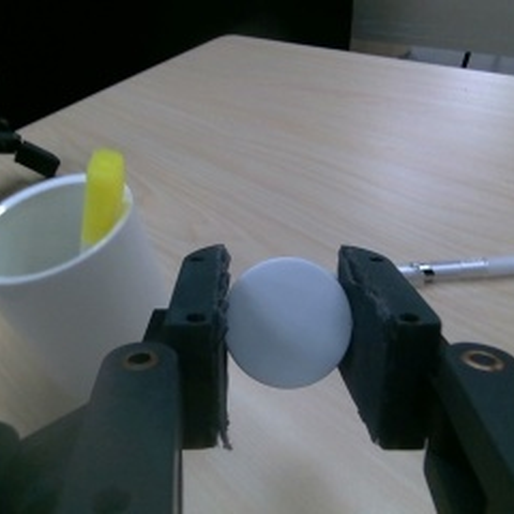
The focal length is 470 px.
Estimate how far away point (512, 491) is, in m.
0.05
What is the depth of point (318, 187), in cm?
37.8
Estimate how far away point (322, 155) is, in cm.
41.3
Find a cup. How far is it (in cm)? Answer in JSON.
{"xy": [76, 294], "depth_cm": 20.7}
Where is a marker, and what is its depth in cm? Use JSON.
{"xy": [103, 176], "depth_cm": 20.6}
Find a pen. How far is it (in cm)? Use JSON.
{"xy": [429, 273], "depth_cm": 27.7}
